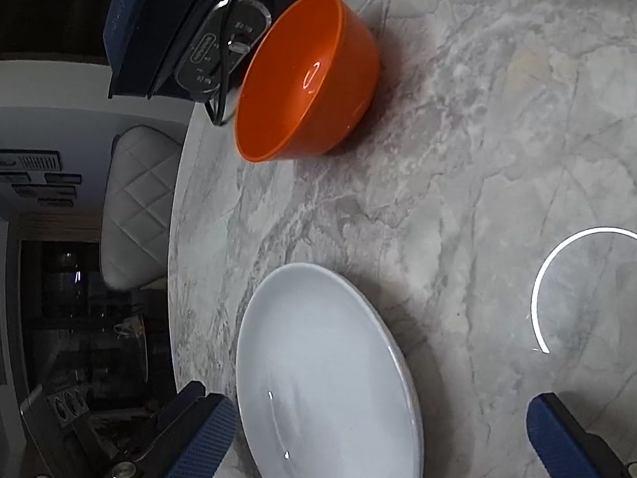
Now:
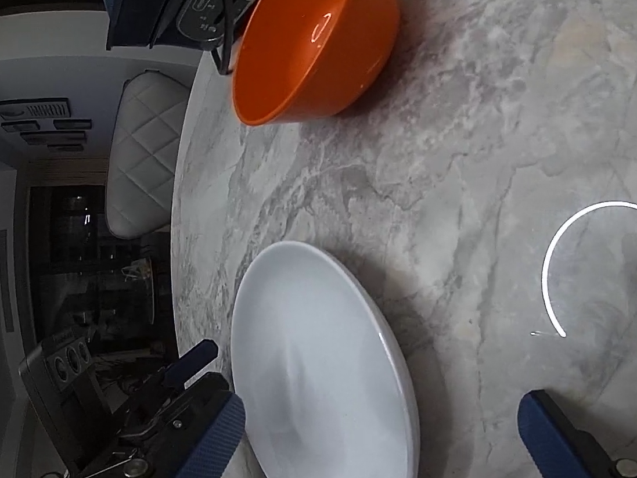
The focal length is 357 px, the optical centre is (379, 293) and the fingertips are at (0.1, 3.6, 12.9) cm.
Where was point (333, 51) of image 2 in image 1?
[325, 93]
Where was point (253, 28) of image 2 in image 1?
[251, 77]
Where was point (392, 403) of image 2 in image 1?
[396, 403]
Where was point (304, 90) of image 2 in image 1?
[301, 129]
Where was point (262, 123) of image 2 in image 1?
[263, 160]
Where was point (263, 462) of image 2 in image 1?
out of view
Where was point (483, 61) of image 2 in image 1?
[451, 94]
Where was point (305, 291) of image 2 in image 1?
[308, 310]
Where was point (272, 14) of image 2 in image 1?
[267, 64]
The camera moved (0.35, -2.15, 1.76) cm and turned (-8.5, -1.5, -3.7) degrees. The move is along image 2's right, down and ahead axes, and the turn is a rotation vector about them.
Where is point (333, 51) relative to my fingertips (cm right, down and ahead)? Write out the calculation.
Same point in image 1: (325, 93)
Lens distortion: too large to triangulate
Estimated depth ≈ 11.1 cm
Right of the camera ≈ -1.7 cm
Down from the camera ≈ -9.1 cm
From the fingertips = (right, down, depth) − fingertips = (-1.7, -9.1, 11.1) − (0.1, 3.6, 12.9) = (-1.8, -12.7, -1.8) cm
Between the fingers? no
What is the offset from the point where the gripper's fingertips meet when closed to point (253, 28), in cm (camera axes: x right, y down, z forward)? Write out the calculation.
Same point in image 1: (251, 77)
Lens distortion: too large to triangulate
Estimated depth ≈ 16.2 cm
Right of the camera ≈ -7.7 cm
Down from the camera ≈ -16.1 cm
From the fingertips = (right, down, depth) − fingertips = (-7.7, -16.1, 16.2) − (0.1, 3.6, 12.9) = (-7.8, -19.7, 3.3) cm
Between the fingers? no
